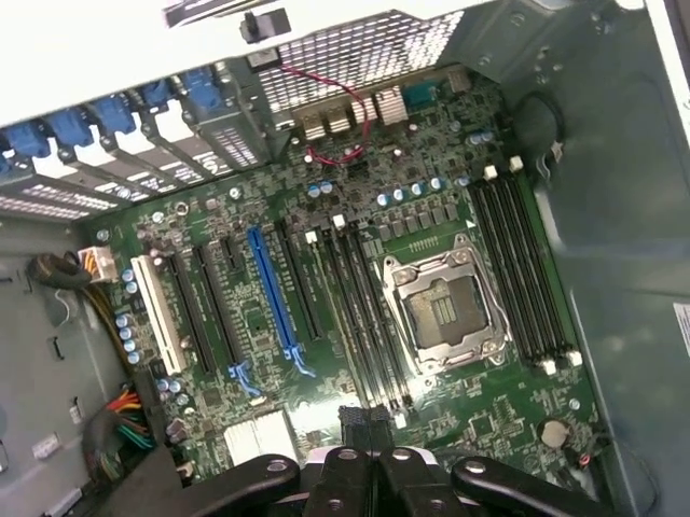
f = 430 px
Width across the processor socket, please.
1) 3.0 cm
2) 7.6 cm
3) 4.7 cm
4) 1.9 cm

2)

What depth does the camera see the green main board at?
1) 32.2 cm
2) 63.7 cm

1)

